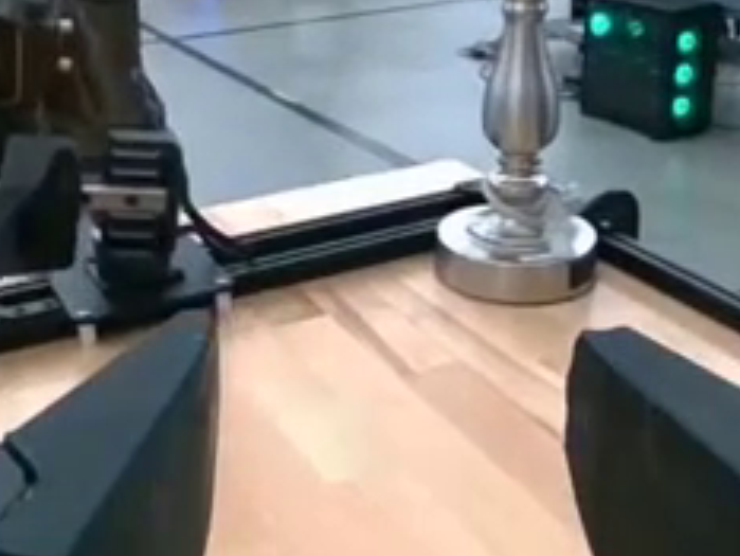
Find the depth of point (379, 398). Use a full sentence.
From where the picture was taken, point (379, 398) is about 68.5 centimetres away.
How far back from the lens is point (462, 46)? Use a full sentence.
From where the picture was taken, point (462, 46) is about 490.5 centimetres away.
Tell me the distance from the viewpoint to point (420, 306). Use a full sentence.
From the viewpoint of this photo, point (420, 306) is 80.1 centimetres away.
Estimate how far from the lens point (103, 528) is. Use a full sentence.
Measured from the camera, point (103, 528) is 6.6 centimetres away.
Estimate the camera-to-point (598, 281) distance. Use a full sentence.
The range from the camera to point (598, 281) is 83.8 centimetres.
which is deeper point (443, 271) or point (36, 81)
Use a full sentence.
Between point (443, 271) and point (36, 81), the greater distance from the camera belongs to point (443, 271).
